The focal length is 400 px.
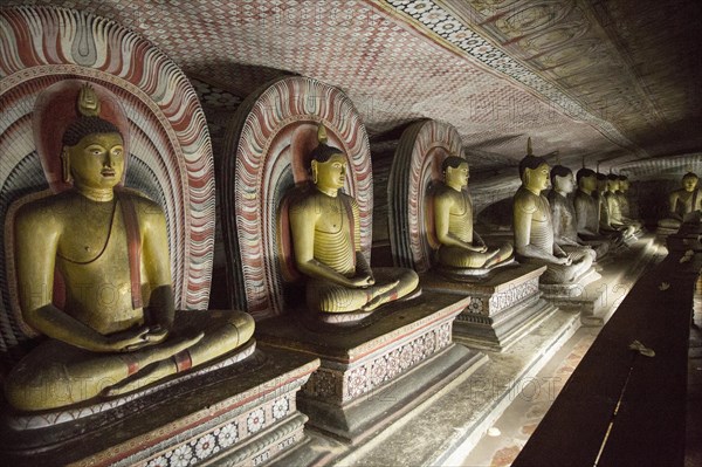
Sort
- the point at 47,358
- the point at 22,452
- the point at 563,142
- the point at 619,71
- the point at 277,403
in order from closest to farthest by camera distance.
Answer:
the point at 22,452 → the point at 47,358 → the point at 277,403 → the point at 619,71 → the point at 563,142

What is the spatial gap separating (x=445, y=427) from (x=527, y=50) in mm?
2534

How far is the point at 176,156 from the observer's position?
8.07ft

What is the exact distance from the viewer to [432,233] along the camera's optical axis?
4.51 meters

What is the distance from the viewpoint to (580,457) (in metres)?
1.20

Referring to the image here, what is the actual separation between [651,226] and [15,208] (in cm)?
1552

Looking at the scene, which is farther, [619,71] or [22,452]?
[619,71]

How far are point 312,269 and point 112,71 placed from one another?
1.62 meters

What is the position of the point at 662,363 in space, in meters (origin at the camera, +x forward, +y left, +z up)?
(1.84, -1.43, -0.60)

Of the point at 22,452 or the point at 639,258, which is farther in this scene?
the point at 639,258

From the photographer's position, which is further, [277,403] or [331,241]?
[331,241]

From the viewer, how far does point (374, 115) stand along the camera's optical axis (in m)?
4.16

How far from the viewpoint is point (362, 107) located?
386cm

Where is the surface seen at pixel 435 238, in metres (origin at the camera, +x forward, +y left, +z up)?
(4.52, -0.95, -0.05)

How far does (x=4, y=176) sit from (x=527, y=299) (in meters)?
4.29

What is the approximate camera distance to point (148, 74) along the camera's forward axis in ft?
7.44

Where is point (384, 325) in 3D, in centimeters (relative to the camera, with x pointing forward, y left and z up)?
(250, -21, -58)

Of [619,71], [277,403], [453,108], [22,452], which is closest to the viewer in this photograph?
[22,452]

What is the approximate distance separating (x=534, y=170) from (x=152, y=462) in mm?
4777

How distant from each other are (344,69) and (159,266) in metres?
1.92

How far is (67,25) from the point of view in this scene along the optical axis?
1.91m

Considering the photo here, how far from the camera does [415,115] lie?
4.27 m

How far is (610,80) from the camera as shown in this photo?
3.62 meters
